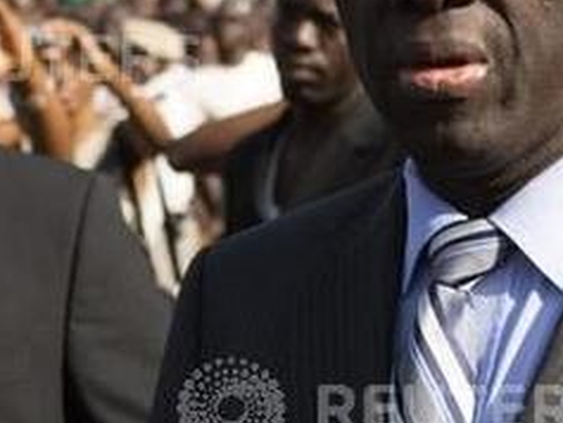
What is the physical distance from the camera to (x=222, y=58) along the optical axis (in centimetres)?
1290

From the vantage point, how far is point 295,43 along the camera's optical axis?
19.4ft

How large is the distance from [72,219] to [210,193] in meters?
5.66

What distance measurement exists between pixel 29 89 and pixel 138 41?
4799 mm

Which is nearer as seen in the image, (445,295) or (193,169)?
(445,295)

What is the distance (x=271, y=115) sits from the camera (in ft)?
23.4

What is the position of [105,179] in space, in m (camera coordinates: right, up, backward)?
(-0.25, 0.05, -3.74)

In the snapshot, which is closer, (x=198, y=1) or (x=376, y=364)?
(x=376, y=364)

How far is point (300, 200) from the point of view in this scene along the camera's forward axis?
581 cm

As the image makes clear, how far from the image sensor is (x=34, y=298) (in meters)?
3.57

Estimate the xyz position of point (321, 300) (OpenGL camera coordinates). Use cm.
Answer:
(4, -8, -241)

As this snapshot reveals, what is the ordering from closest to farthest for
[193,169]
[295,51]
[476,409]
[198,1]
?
[476,409] < [295,51] < [193,169] < [198,1]

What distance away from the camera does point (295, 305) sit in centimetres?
244

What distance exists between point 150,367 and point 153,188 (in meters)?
5.13

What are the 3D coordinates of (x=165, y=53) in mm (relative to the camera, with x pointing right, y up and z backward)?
(-583, 792, -12934)

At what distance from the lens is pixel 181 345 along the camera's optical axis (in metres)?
2.55

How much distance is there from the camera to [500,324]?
2.29m

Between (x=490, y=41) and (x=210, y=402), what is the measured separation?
52 centimetres

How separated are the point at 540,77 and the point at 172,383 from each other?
52 centimetres

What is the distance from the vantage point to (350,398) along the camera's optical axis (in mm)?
2341

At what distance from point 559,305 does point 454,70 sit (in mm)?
233

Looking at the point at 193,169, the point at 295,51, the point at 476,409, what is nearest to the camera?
the point at 476,409

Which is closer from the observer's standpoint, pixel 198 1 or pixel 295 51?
pixel 295 51
